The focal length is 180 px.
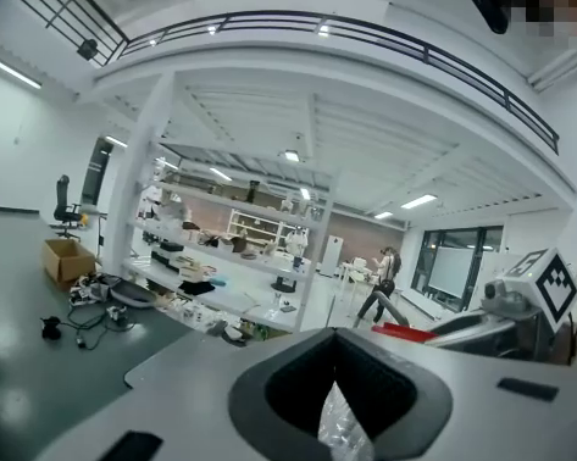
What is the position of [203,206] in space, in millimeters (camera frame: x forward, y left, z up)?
(6896, 3212, 887)

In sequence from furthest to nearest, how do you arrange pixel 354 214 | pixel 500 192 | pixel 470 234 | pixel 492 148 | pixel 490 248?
pixel 354 214 > pixel 470 234 > pixel 490 248 > pixel 500 192 > pixel 492 148

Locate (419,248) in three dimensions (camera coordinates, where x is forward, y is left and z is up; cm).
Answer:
(478.8, -400.8, -54.1)

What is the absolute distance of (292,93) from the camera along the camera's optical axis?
1.971 m

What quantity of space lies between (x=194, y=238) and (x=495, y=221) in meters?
4.725

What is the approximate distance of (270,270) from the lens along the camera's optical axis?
1416mm

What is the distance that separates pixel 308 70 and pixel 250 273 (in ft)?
13.670

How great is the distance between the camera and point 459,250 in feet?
11.068

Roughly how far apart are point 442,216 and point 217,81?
561.4 centimetres

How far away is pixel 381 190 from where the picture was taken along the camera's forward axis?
3983mm

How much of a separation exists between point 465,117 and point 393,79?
0.744 meters

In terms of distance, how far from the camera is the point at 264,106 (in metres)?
2.422

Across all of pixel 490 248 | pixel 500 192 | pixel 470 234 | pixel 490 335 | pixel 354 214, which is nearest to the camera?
pixel 490 335

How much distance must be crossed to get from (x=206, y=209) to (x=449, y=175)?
23.823ft

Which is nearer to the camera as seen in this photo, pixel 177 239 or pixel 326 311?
pixel 177 239

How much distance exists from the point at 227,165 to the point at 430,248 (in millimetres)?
5595

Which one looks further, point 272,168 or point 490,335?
point 272,168

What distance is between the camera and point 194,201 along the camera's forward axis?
692.0 cm

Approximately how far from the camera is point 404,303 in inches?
182.17

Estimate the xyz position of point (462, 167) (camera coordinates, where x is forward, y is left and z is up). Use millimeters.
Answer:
(1832, -2419, 955)

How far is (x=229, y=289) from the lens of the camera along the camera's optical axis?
1.818 metres

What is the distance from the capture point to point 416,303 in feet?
14.275
